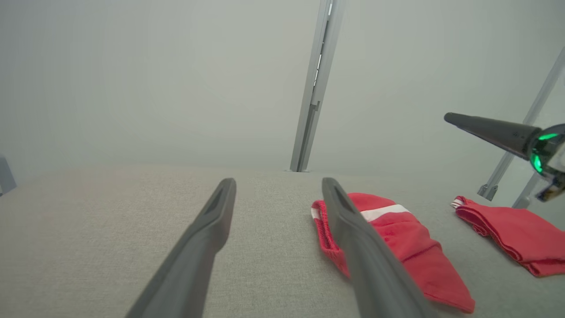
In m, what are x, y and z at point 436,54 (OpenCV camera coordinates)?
(0.497, -0.316, 0.678)

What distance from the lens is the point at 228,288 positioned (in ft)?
0.722

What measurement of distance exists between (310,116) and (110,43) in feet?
1.879

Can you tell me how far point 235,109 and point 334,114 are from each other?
31.7cm

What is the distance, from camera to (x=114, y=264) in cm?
22.7

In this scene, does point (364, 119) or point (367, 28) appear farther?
point (364, 119)

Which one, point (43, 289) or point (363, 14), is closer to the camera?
point (43, 289)

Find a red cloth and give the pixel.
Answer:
(512,234)

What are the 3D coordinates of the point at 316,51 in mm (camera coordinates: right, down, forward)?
(99, -291, 617)

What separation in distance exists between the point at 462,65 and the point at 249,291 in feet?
3.013

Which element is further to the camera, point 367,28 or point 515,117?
point 515,117

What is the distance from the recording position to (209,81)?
611 millimetres

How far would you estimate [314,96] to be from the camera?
0.672m

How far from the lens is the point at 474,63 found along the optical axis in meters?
0.713

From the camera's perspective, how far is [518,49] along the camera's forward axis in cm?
71.6

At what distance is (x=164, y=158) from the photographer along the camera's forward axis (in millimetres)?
690

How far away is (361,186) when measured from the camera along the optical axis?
1.596 ft

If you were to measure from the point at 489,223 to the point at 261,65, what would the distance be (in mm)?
613
